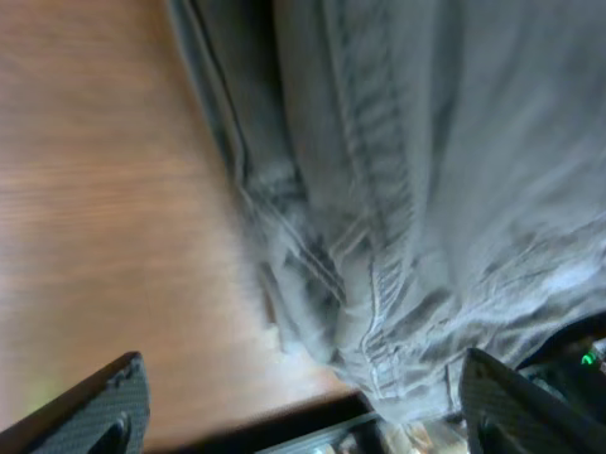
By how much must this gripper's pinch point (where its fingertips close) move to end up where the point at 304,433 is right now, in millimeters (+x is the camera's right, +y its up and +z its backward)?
(2, -134, -236)

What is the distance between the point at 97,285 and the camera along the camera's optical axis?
13.8 centimetres

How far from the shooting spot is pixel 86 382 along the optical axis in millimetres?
77

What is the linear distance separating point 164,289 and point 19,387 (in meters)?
0.078

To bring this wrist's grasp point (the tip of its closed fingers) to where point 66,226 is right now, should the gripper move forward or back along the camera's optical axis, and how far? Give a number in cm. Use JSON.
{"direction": "forward", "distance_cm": 2.1}

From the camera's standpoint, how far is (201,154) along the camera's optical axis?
11.4 cm

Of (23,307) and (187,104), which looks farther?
(23,307)

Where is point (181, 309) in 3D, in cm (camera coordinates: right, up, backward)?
(-4.9, -3.3, -16.5)

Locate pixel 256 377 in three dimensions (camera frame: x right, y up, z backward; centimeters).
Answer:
(-2.7, -8.9, -24.3)

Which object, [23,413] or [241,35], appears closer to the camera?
[241,35]

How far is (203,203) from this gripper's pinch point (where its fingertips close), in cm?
6.1

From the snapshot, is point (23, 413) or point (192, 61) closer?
point (192, 61)

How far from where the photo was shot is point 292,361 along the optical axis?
24.3 centimetres

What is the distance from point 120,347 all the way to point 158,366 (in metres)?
0.028

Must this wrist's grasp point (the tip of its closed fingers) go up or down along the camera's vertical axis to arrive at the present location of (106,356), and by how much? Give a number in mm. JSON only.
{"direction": "down", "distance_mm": 20}

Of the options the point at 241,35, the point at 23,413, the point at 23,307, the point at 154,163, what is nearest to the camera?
the point at 241,35

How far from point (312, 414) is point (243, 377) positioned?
12.6 centimetres

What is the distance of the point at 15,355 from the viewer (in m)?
0.150

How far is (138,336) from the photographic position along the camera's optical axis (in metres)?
0.168

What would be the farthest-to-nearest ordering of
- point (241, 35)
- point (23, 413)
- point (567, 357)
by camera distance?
1. point (567, 357)
2. point (23, 413)
3. point (241, 35)

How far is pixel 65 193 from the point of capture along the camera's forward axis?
10.8 cm

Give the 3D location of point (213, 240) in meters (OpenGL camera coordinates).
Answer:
(-0.031, -0.005, -0.142)

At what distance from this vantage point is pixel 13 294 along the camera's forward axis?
128 millimetres

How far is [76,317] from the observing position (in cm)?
14.7

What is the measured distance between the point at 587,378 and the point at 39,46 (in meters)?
0.522

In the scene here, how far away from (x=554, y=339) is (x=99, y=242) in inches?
17.88

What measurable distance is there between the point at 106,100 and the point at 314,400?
0.922 ft
